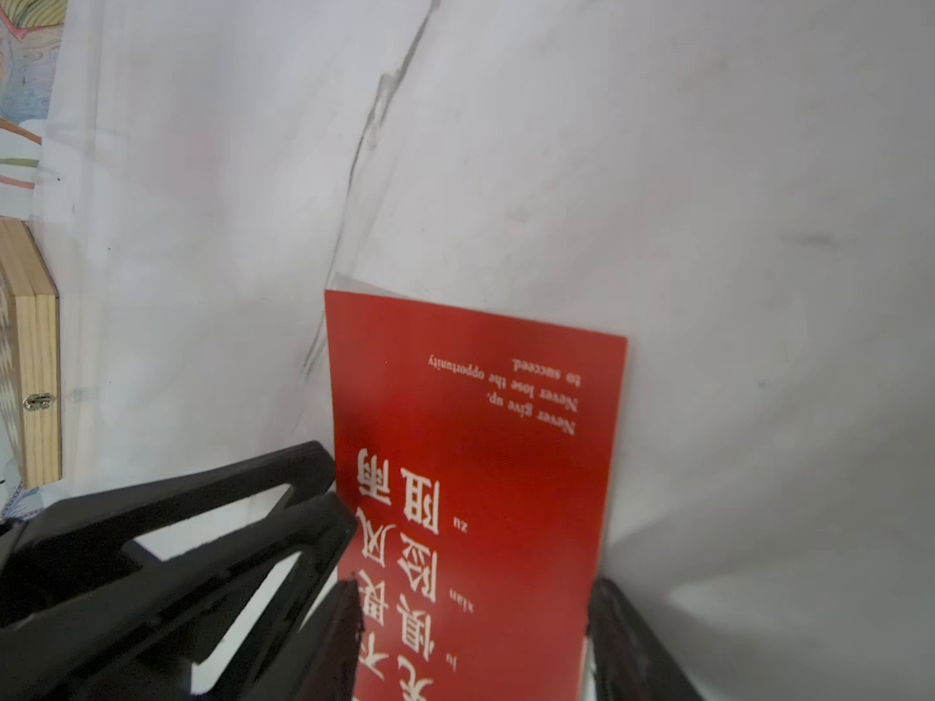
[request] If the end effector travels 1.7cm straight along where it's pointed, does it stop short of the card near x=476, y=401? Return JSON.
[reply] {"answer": true}
